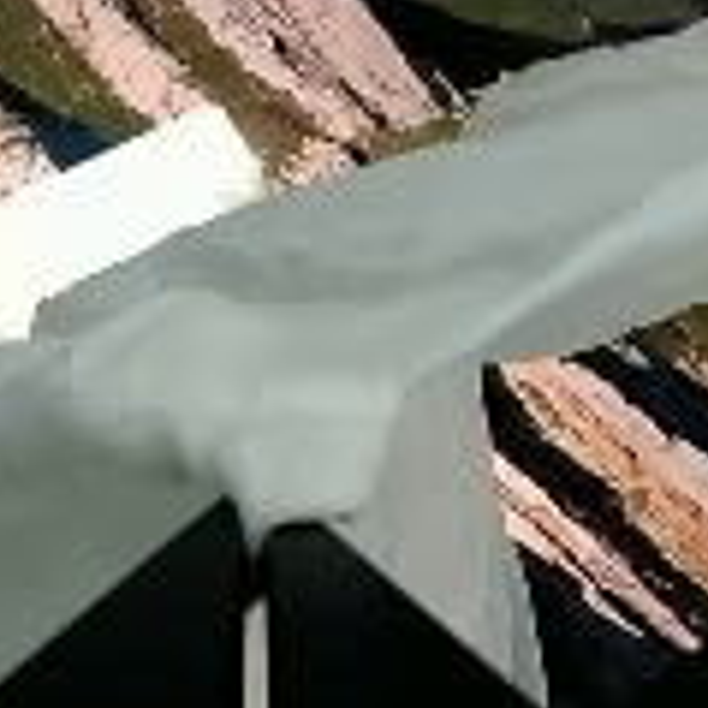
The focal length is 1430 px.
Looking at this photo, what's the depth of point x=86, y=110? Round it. 59 centimeters
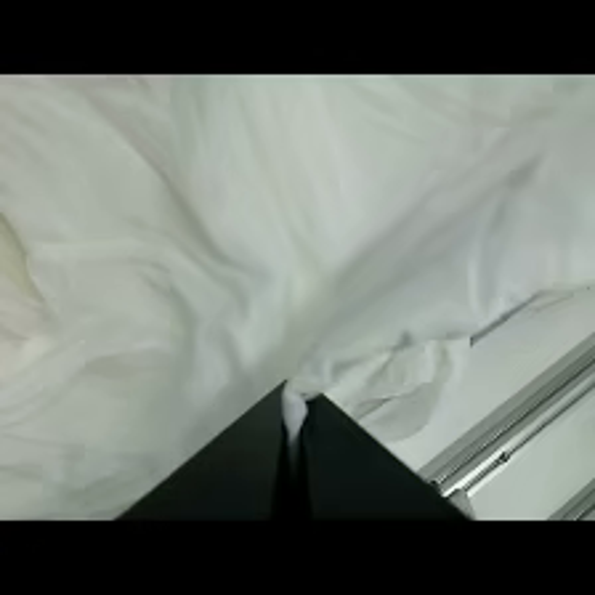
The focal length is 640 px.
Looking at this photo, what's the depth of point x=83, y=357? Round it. 28 centimeters
